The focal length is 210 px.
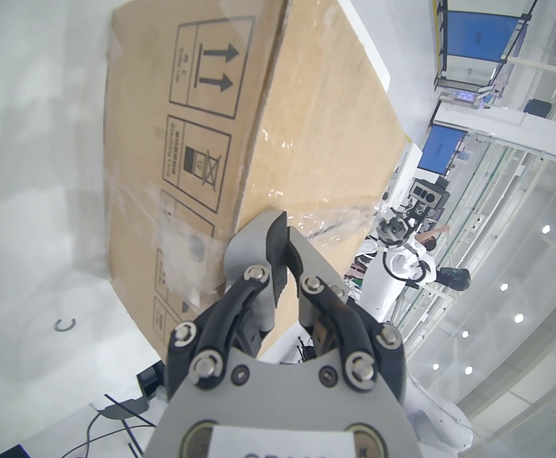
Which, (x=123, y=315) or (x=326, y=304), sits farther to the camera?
(x=123, y=315)

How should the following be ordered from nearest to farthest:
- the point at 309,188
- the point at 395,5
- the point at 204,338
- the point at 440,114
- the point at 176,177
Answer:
the point at 204,338
the point at 176,177
the point at 309,188
the point at 395,5
the point at 440,114

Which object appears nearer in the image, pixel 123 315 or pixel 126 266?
pixel 126 266

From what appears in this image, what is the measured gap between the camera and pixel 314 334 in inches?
3.28

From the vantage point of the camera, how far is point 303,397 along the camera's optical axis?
0.052 m

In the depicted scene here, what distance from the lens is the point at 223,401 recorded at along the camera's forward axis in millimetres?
52

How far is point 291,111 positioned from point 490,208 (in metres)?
7.131

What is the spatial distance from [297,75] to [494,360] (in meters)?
7.373

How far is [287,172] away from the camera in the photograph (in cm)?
10.8

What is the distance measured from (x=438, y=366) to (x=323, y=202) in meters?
7.657

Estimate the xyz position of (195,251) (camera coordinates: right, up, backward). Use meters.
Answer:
(-0.043, -0.012, -0.110)

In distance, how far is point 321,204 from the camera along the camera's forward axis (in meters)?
0.162

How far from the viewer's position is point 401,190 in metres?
1.752

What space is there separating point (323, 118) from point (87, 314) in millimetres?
289

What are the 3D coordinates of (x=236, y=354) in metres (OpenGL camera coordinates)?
(-0.013, -0.038, -0.063)

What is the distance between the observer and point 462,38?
2691mm

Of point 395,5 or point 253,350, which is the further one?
point 395,5

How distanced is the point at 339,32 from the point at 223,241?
0.348 feet

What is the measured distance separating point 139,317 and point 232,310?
0.157 metres

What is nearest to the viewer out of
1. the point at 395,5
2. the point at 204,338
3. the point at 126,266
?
the point at 204,338

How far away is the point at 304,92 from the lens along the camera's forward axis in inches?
3.53

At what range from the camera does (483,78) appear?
134.64 inches

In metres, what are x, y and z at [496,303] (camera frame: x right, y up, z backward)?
(5.295, -1.824, -4.564)
